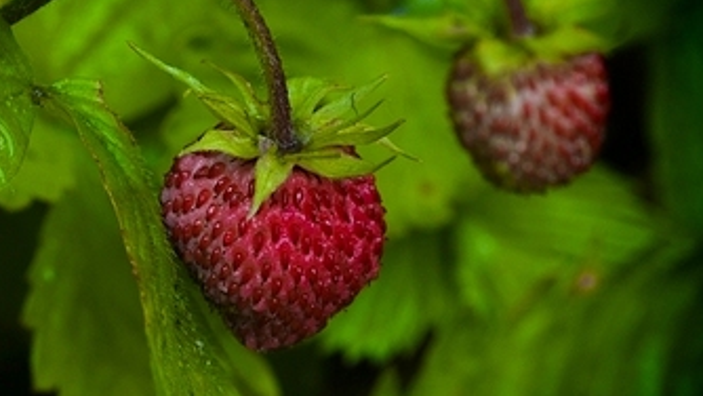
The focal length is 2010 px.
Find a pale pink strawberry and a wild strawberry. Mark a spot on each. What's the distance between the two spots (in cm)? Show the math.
Pale pink strawberry: pixel (531, 119), depth ≈ 14.7 cm
Wild strawberry: pixel (278, 209), depth ≈ 12.9 cm
Gap in the image plane ≈ 2.0 cm
Depth gap = 14.7 − 12.9 = 1.8 cm
Distance = √(gap in the image plane² + depth gap²) = √(2.0² + 1.8²) = 2.7 cm
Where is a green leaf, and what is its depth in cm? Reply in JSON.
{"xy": [173, 344], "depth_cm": 12.8}
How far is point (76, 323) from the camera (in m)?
0.150
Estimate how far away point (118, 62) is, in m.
0.156
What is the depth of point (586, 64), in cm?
14.8
